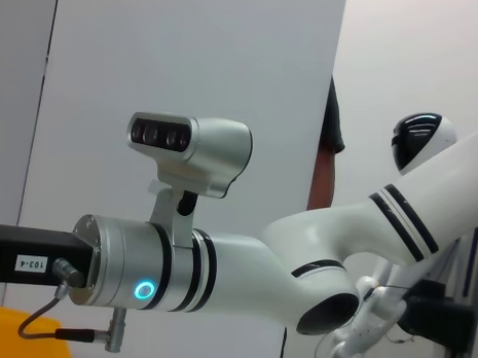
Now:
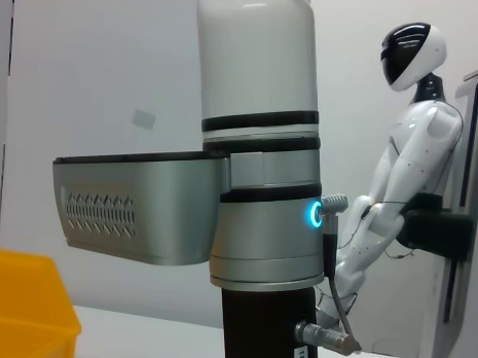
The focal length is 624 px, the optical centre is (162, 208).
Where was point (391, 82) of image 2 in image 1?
[400, 168]
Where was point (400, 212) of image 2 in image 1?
[403, 297]
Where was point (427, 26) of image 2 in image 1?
[438, 117]
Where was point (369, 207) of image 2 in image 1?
[372, 289]
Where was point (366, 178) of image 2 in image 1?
[370, 259]
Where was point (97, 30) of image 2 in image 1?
[122, 100]
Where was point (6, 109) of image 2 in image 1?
[27, 167]
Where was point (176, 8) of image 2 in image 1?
[199, 87]
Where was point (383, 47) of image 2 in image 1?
[395, 134]
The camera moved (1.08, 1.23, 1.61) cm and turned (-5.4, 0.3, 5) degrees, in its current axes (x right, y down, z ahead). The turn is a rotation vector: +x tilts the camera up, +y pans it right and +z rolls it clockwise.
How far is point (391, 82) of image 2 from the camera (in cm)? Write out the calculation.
Same point in image 1: (400, 168)
Lens distortion: small
Corrected for the turn = (400, 168) rotated by (5.4, -0.3, -5) degrees = (392, 88)
Disparity in y = 88 - 82 = 6 px, too small to triangulate
Estimated depth ≈ 201.2 cm
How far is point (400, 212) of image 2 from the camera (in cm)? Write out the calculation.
Same point in image 1: (403, 297)
Lens distortion: small
Corrected for the turn = (403, 297) rotated by (5.4, -0.3, -5) degrees = (402, 217)
Disparity in y = 217 - 212 = 5 px, too small to triangulate
Estimated depth ≈ 186.7 cm
